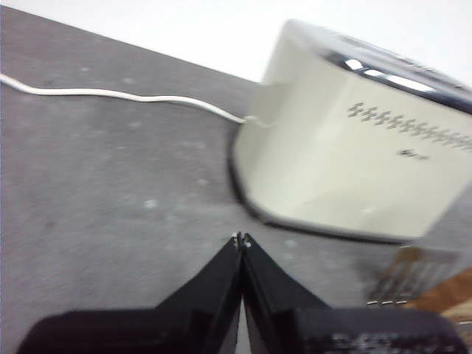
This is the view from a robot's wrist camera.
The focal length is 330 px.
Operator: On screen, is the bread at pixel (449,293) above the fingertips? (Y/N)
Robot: N.
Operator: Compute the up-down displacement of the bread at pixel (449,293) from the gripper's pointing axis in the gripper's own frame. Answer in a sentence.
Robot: Go 9 centimeters down.
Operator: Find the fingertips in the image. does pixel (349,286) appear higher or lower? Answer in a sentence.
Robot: Pixel (349,286) is lower in the image.
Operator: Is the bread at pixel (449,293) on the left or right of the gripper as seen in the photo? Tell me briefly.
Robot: Right for the bread at pixel (449,293).
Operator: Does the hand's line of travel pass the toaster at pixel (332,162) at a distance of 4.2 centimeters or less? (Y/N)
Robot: N.
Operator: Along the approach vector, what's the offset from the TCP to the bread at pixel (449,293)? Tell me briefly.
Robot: Close to 8 centimeters.
